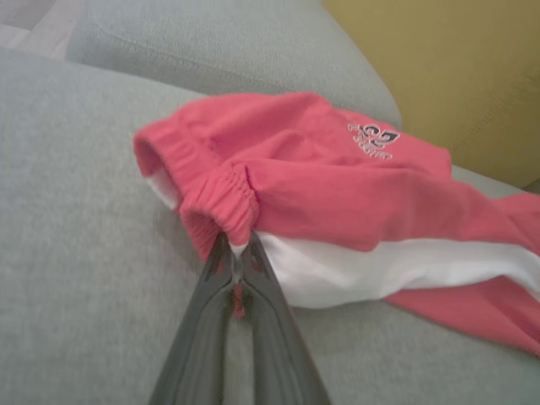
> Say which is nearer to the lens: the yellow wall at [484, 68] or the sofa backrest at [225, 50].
The closer one is the sofa backrest.
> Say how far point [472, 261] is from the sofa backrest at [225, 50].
I get 35.8 centimeters.
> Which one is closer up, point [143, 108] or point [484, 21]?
Point [143, 108], by the look of it.
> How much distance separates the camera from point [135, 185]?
I'd say 13.6 centimeters.
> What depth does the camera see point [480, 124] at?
Roughly 49.1 centimeters.
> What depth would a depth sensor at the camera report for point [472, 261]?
That's 16.2 centimeters.
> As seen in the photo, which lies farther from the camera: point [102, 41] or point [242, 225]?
Looks like point [102, 41].
